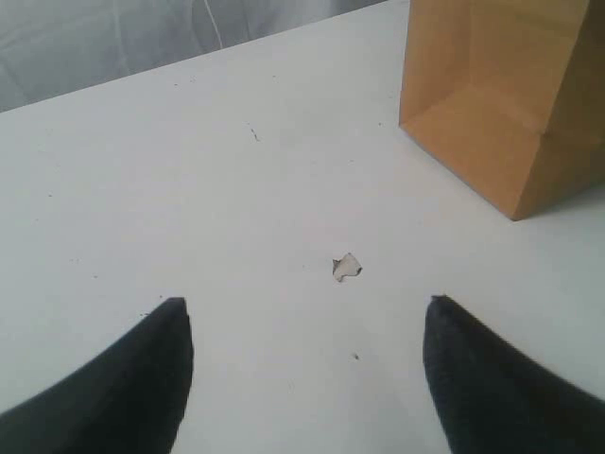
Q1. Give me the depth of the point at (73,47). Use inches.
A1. The depth is 27.8 in.

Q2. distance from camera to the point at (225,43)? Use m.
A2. The depth is 0.759 m.

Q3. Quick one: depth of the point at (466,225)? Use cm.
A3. Somewhere near 33.7 cm.

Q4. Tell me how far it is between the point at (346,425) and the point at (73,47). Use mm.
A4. Straight line: 686 mm.

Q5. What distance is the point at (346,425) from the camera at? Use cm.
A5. I'd say 24.4 cm.

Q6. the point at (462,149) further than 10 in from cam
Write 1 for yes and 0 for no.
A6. 1

